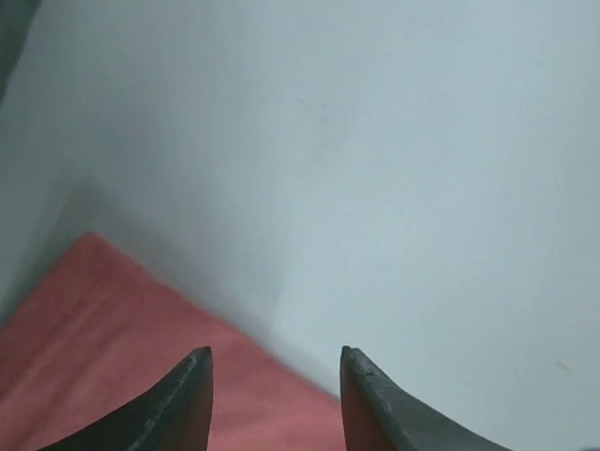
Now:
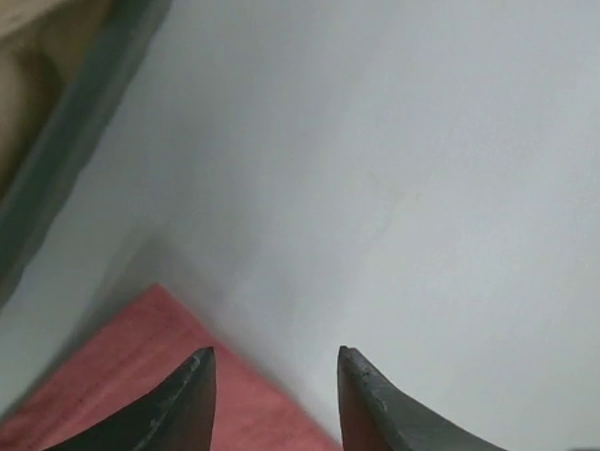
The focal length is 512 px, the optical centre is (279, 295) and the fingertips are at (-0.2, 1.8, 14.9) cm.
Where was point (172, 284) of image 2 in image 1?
[108, 229]
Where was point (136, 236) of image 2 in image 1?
[66, 183]
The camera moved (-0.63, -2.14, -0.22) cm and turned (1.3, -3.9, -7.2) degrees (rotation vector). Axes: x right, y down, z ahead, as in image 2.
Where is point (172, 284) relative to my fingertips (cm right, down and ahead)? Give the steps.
In image 1: (108, 229)
Lens distortion: small
Corrected for the turn = (108, 229) rotated by (-1.3, 3.9, 7.2) degrees = (155, 224)
Shift in y = 224 − 284 = -60 px
Pixels from centre = 224 − 295 = -71 px
Depth = (focal length × move down − pixels from centre × move ahead) ÷ shift = (512 × (-2.14) − (-71) × (-0.22)) ÷ (-60) = (-1095.68 − 15.62) ÷ (-60) = -1111.3 ÷ (-60) = 18.5 cm
Right of the camera = (x − centre x) × depth ÷ focal length = (172 − 279) × 18.5 ÷ 512 = -3.9 cm
Down from the camera = (y − centre y) × depth ÷ focal length = (284 − 295) × 18.5 ÷ 512 = -0.4 cm
From the fingertips = (right, down, depth) − fingertips = (-3.9, -0.4, 18.5) − (-0.2, 1.8, 14.9) = (-3.7, -2.2, 3.6) cm
Would closing now pinch that exact spot? no
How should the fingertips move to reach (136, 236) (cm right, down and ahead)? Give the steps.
In image 1: (66, 183)
Lens distortion: small
Corrected for the turn = (66, 183) rotated by (-1.3, 3.9, 7.2) degrees = (121, 175)
Shift in y = 175 − 236 = -61 px
Pixels from centre = 175 − 295 = -120 px
Depth = (focal length × move down − pixels from centre × move ahead) ÷ shift = (512 × (-2.14) − (-120) × (-0.22)) ÷ (-61) = (-1095.68 − 26.4) ÷ (-61) = -1122.08 ÷ (-61) = 18.4 cm
Right of the camera = (x − centre x) × depth ÷ focal length = (136 − 279) × 18.4 ÷ 512 = -5.1 cm
Down from the camera = (y − centre y) × depth ÷ focal length = (236 − 295) × 18.4 ÷ 512 = -2.1 cm
From the fingertips = (right, down, depth) − fingertips = (-5.1, -2.1, 18.4) − (-0.2, 1.8, 14.9) = (-4.9, -3.9, 3.5) cm
Would closing now pinch that exact spot? no
